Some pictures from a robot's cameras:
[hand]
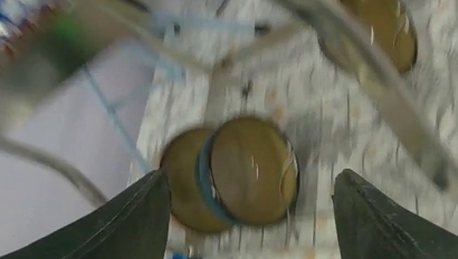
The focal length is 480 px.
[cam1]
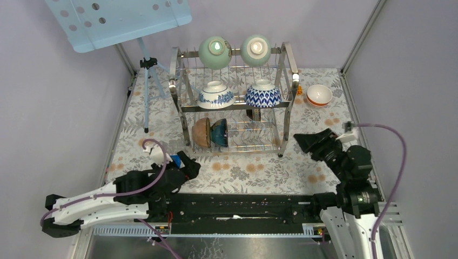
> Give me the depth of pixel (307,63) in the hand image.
25.7 in
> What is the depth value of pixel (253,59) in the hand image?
30.1 in
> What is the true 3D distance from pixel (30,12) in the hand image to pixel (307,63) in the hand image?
19.3 in
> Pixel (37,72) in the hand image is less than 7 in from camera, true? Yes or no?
No
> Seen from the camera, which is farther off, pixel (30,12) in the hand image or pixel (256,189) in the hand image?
Pixel (256,189) in the hand image
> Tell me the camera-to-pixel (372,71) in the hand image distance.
10.1 in
